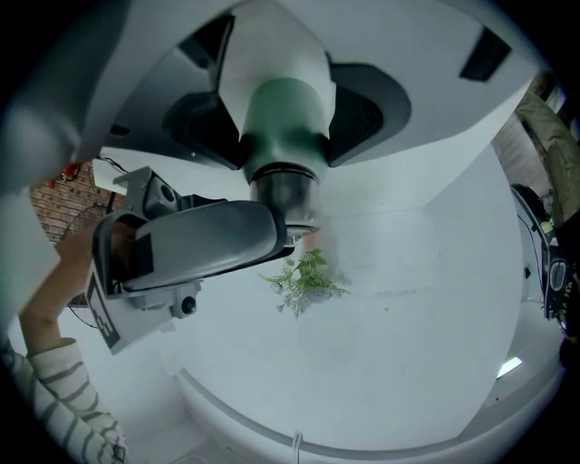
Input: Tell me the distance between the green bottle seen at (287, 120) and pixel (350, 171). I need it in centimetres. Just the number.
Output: 21.0
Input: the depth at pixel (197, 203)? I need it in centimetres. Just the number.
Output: 12.9
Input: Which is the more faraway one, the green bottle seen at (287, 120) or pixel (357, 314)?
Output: pixel (357, 314)
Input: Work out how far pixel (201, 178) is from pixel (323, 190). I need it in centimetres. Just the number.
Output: 30.6
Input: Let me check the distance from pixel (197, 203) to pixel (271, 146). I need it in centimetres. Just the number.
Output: 10.0
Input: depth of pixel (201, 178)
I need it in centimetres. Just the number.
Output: 29.0
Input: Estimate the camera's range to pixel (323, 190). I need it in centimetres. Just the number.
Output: 33.6
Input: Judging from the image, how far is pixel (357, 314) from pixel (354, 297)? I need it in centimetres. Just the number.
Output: 6.0
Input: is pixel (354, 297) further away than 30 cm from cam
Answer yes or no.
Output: Yes.
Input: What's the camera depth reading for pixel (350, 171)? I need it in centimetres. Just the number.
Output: 25.4
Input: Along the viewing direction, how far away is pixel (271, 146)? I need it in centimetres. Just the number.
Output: 8.8
